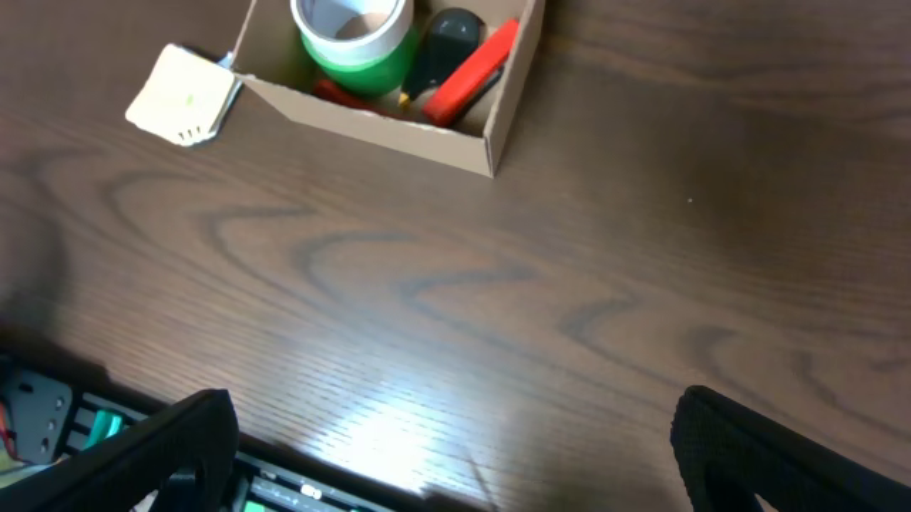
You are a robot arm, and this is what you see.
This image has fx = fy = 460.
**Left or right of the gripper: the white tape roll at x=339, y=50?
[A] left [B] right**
A

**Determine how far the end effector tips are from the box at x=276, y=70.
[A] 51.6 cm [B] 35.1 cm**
B

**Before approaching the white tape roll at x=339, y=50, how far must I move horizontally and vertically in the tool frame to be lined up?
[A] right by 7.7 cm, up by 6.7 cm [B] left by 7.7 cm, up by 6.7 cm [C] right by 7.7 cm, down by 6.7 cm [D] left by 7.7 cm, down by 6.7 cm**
B

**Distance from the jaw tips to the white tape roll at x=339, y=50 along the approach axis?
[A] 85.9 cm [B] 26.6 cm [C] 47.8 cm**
B

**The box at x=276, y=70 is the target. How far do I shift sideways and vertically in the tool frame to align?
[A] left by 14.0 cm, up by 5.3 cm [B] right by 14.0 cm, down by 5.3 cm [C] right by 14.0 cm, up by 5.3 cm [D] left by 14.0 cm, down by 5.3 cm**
A

